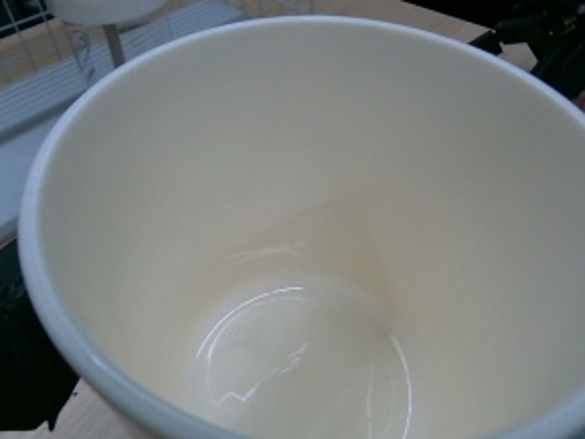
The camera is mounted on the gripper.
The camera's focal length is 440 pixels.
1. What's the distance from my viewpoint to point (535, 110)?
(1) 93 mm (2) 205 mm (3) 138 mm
(1)
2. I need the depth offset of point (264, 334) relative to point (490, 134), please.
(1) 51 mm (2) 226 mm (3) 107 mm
(1)
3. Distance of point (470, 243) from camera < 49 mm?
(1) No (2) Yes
(1)
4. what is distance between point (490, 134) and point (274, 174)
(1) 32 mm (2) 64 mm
(2)
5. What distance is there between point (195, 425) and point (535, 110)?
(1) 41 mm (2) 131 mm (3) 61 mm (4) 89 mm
(4)
